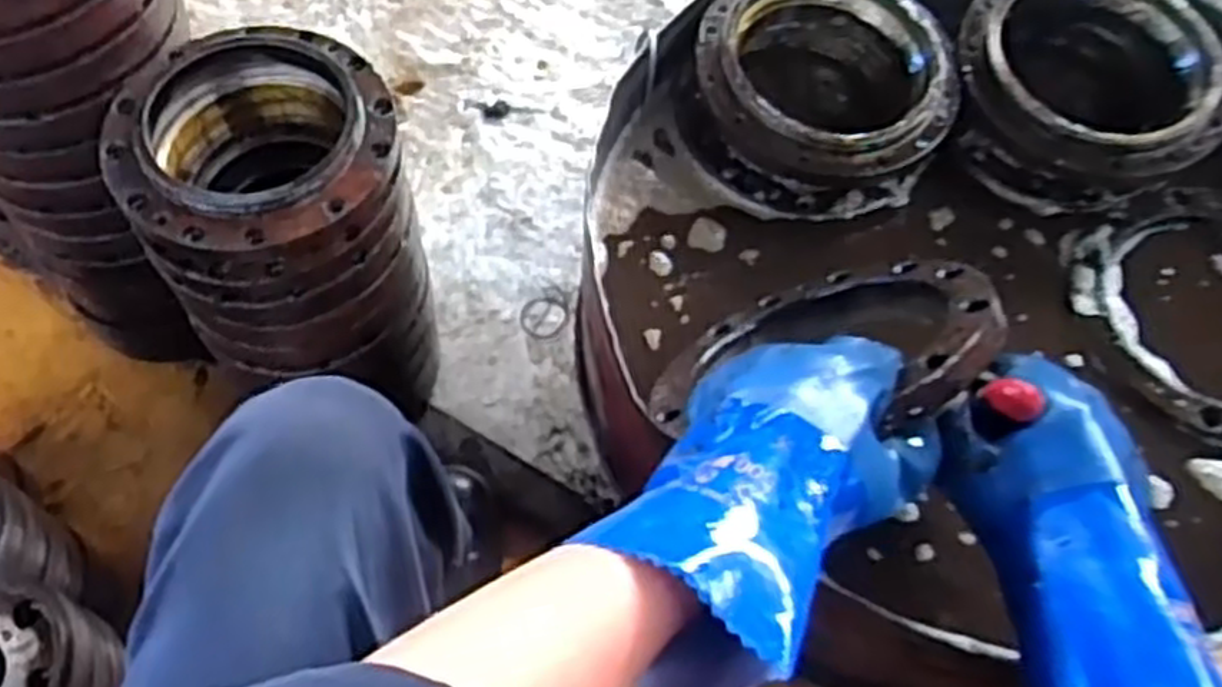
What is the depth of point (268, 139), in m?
0.705
